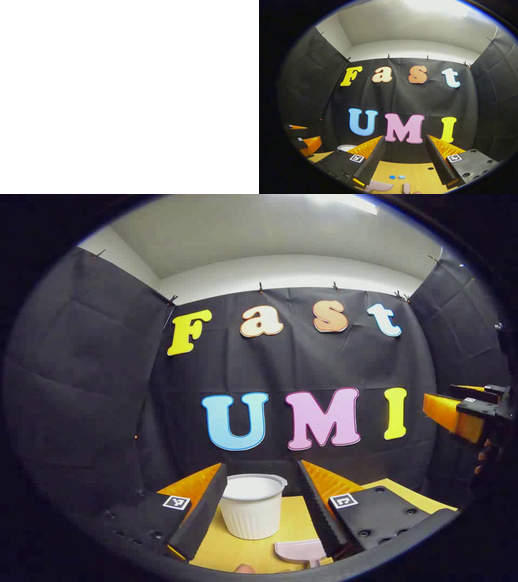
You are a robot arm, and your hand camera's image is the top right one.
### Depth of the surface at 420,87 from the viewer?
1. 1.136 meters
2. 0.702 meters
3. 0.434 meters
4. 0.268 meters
2

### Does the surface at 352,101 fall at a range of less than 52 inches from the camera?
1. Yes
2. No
1

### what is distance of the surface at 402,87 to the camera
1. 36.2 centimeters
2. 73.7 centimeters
2

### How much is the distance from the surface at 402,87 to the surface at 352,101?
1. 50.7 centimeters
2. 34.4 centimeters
1

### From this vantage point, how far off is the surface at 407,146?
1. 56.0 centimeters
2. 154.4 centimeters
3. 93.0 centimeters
1

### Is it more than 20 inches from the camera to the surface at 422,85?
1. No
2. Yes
2

